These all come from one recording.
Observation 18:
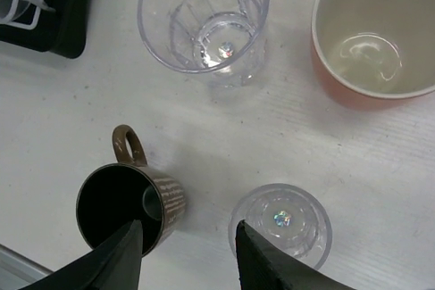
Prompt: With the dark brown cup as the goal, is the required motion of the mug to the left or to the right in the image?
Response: left

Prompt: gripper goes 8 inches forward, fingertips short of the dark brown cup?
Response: no

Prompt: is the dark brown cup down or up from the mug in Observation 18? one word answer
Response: down

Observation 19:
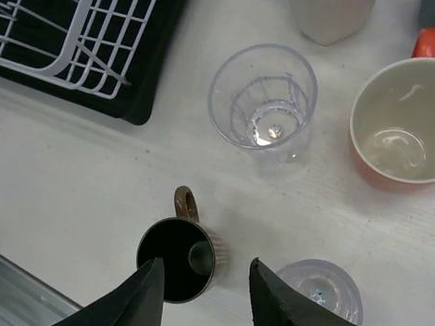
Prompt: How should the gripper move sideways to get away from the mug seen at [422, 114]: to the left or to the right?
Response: left

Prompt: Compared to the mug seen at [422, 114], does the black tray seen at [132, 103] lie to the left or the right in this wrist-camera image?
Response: left

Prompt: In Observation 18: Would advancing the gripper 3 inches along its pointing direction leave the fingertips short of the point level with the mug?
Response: yes

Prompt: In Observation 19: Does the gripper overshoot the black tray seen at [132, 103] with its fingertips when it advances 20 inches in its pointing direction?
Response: yes

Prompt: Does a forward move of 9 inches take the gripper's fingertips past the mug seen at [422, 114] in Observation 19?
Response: yes

